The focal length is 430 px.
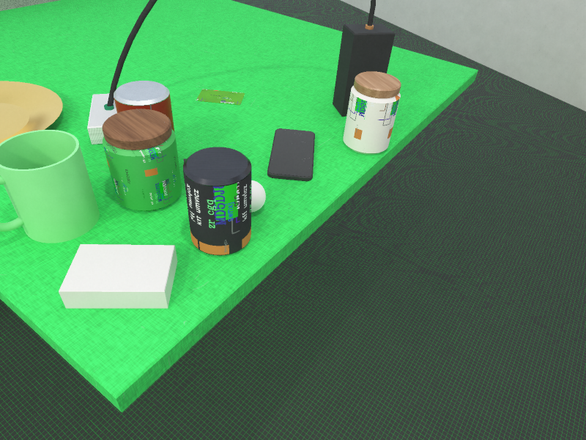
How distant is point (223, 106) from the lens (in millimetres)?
806

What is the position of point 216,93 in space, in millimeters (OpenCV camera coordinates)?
(-152, -250, 845)

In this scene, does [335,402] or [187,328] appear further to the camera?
[335,402]

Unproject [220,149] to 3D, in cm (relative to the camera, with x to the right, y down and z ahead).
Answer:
(-8.3, -8.1, 48.6)

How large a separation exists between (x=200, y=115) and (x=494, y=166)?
6.612 ft

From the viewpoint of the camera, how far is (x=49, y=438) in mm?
1131

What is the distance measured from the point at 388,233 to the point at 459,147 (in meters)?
0.949

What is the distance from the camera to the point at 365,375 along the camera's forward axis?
4.371ft

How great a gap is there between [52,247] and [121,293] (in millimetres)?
140

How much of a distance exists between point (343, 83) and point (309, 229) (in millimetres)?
336

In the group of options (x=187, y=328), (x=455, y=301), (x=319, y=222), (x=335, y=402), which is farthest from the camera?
(x=455, y=301)

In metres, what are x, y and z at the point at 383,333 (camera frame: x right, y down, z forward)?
(0.309, 0.387, 1.457)

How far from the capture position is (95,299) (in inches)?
17.01

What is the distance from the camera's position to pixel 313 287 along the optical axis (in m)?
1.589

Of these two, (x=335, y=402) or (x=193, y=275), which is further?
(x=335, y=402)

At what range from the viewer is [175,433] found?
3.821 feet

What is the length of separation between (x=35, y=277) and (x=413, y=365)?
1.196m

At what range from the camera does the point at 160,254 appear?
1.532ft

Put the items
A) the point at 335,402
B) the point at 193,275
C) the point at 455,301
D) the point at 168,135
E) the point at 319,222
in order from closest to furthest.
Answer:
the point at 193,275, the point at 168,135, the point at 319,222, the point at 335,402, the point at 455,301

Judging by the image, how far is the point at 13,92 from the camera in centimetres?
76.5

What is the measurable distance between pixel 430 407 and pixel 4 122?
1.272m

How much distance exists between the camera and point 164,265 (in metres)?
0.456

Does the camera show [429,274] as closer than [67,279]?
No
